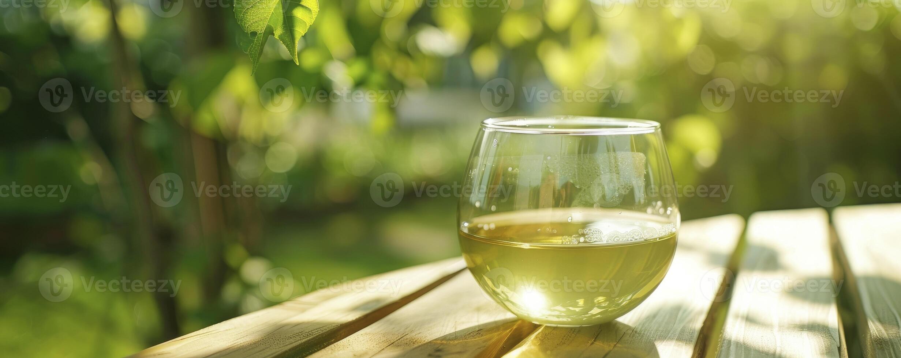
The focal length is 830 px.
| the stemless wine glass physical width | 3.7 in |
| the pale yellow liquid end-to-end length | 3.3 in |
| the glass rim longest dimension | 3.3 in |
